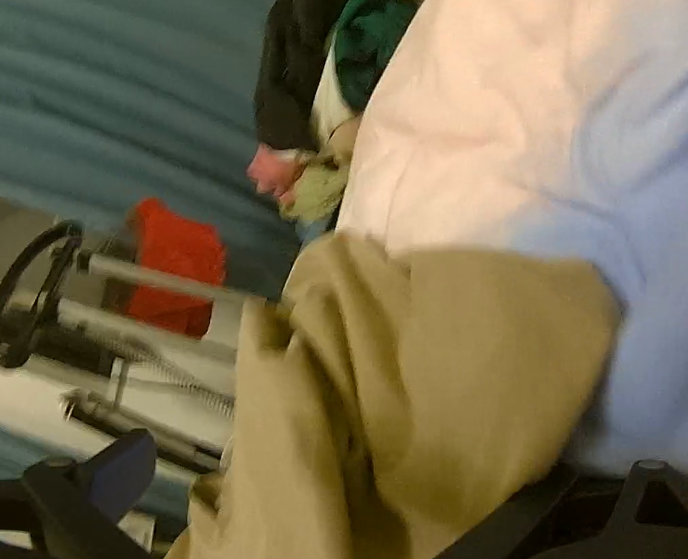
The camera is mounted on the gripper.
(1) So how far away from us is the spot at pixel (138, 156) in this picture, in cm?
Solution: 116.6 cm
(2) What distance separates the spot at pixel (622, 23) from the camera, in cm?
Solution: 11.1 cm
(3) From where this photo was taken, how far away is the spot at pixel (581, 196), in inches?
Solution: 4.8 in
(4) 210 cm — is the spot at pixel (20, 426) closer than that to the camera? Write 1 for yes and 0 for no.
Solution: 1
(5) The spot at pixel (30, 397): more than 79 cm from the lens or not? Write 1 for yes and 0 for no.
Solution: 1
